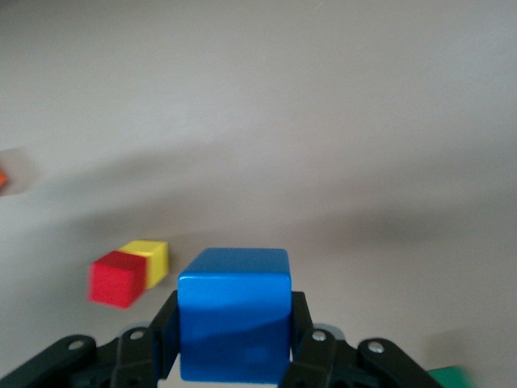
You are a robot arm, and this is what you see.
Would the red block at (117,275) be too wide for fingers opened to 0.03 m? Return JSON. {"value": true}
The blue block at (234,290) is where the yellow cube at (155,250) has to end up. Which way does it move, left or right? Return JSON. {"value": "right"}
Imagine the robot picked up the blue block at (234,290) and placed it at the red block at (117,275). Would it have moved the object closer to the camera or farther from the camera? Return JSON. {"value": "farther"}
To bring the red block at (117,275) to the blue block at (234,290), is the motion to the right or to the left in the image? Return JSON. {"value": "right"}
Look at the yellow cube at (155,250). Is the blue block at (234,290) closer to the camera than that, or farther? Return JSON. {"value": "closer"}
